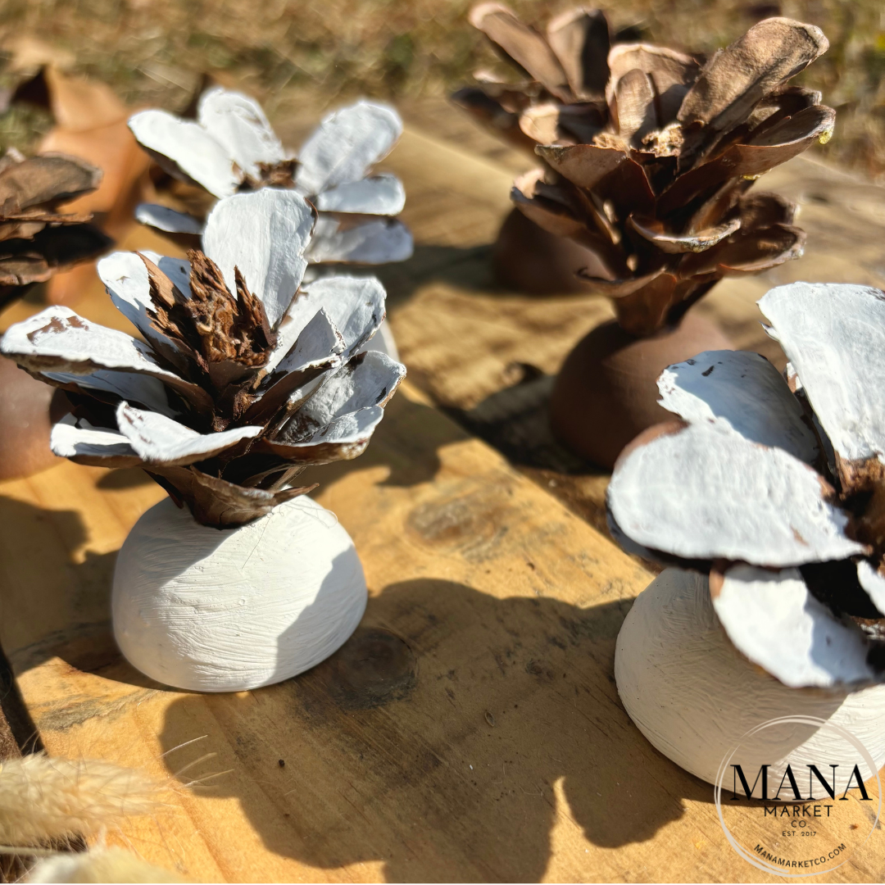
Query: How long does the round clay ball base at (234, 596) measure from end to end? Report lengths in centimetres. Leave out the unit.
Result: 4
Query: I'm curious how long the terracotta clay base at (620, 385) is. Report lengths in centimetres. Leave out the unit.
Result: 4
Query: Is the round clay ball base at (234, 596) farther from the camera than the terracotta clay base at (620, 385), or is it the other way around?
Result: terracotta clay base
